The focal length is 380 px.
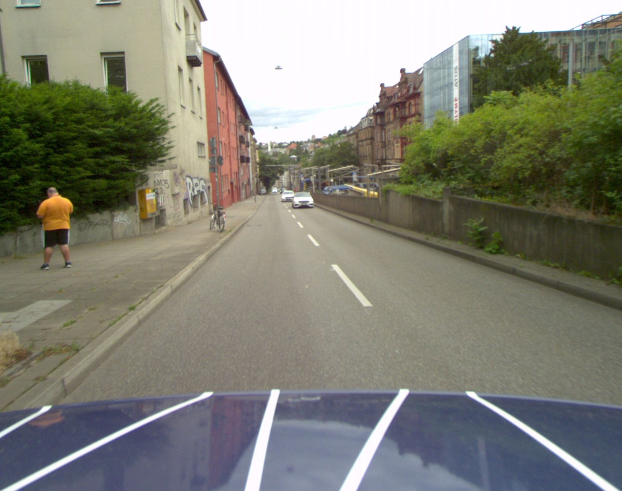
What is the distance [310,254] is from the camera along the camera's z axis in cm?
1047

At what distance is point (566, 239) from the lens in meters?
6.45

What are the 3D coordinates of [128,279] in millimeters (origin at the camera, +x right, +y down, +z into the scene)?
(-3504, 635, 7042)

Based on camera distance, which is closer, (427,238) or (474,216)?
(474,216)

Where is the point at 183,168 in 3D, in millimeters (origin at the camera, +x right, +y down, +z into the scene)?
(-5997, -3554, 16880)

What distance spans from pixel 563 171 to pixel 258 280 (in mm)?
5677

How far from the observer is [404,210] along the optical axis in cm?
1376

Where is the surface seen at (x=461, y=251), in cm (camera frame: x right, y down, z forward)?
(352, 8, 957)

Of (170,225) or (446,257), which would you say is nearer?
(446,257)

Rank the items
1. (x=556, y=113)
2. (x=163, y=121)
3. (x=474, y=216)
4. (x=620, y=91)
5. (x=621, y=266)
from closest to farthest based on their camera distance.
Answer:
(x=621, y=266) → (x=620, y=91) → (x=556, y=113) → (x=474, y=216) → (x=163, y=121)

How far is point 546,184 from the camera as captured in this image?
845 cm

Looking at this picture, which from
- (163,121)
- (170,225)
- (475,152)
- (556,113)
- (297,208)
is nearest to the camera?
(556,113)

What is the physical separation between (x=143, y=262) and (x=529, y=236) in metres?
7.97

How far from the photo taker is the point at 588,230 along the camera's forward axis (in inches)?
237

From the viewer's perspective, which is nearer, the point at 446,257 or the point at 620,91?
the point at 620,91

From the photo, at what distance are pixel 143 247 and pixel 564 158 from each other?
1038 centimetres

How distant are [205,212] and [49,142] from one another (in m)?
13.8

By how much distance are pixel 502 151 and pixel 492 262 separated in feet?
9.35

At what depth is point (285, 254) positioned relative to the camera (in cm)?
1053

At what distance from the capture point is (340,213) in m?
25.0

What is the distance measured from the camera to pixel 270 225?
19333 mm

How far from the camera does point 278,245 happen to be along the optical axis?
40.3 feet

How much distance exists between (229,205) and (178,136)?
18586mm
